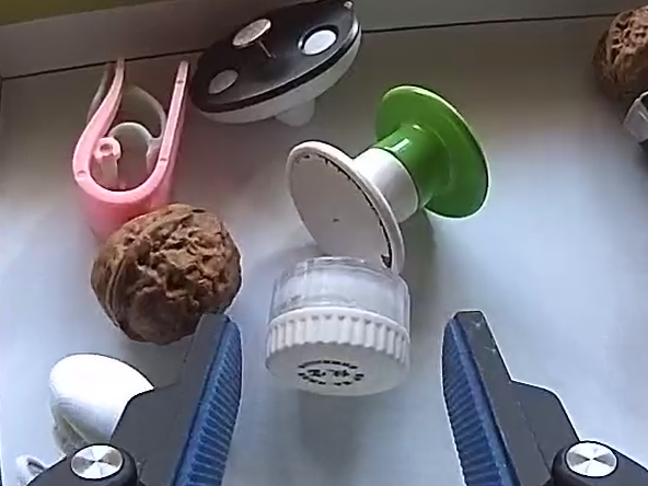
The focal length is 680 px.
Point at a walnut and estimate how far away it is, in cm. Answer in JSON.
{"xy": [171, 268], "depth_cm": 12.0}
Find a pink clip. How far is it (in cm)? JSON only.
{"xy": [122, 164], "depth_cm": 14.6}
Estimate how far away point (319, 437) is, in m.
0.13
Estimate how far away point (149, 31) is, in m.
0.18
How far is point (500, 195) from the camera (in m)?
0.17
